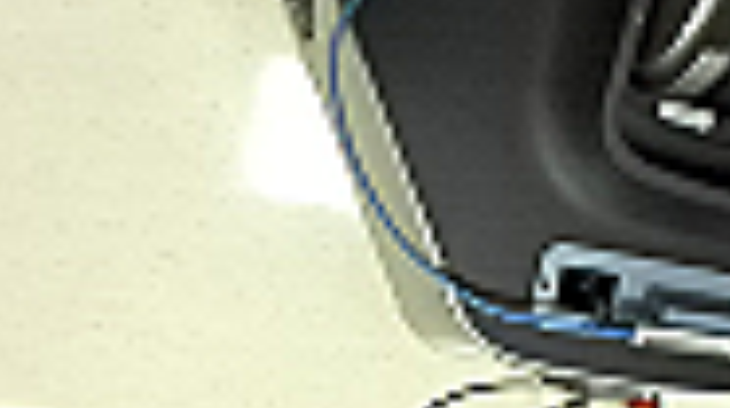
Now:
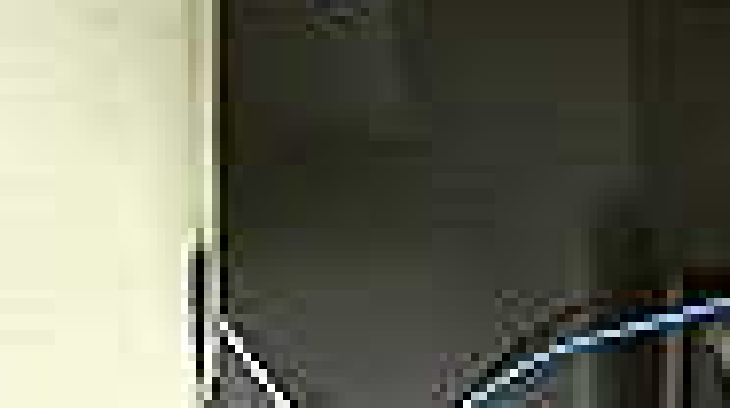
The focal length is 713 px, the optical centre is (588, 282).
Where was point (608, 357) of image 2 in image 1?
out of view
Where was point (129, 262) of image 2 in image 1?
out of view
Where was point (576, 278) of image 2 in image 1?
out of view
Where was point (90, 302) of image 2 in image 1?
out of view
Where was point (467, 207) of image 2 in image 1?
out of view
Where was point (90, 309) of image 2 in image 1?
out of view
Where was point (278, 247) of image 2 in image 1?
out of view
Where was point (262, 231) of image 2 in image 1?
out of view
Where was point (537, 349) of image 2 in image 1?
out of view
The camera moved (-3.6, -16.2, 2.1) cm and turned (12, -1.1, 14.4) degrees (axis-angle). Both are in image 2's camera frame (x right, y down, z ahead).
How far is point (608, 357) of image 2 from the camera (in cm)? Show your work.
Match in image 1: out of view, so can't triangulate
Depth ≈ 38.9 cm
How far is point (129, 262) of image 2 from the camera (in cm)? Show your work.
Match in image 1: out of view, so can't triangulate
Depth ≈ 59.4 cm
